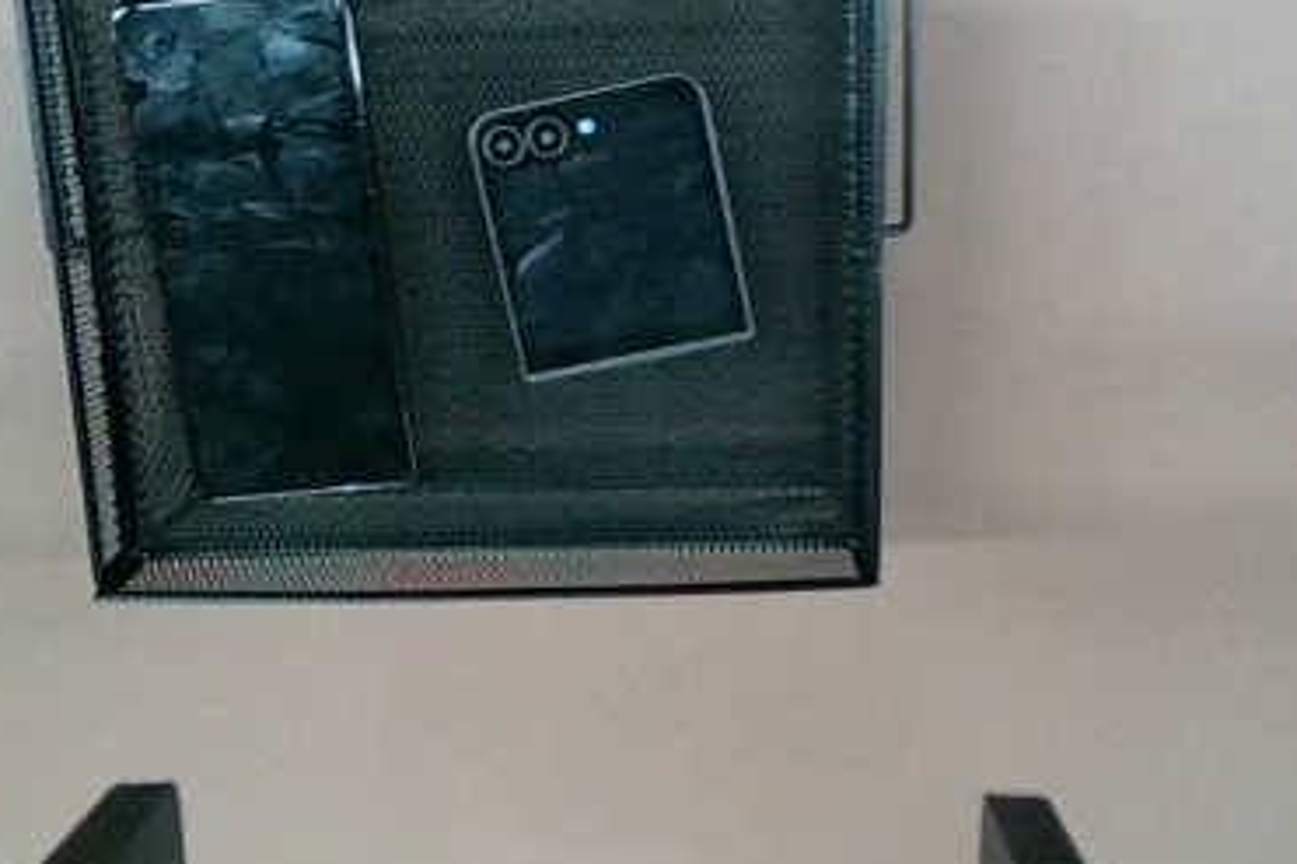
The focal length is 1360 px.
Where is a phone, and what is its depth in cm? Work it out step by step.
Position in the image: (242, 85)
Edge pixels: (158, 259), (379, 227)
Apparent size = √((379 - 158)² + (259 - 227)²) = 223 px
True size ≈ 7.4 cm
Depth = focal length · true size / apparent size = 1360 · 7.4 / 223 = 45.1 cm
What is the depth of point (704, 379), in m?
0.550
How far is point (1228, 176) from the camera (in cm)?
53.9
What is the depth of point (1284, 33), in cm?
52.7
